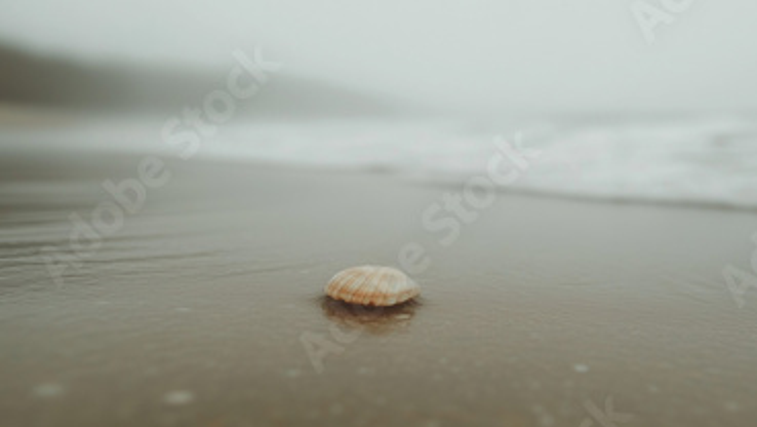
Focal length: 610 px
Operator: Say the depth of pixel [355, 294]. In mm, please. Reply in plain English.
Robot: It's 290 millimetres away.
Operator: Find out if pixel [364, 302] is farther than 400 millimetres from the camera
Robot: no
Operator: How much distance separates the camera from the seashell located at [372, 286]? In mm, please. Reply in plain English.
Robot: Approximately 290 millimetres.
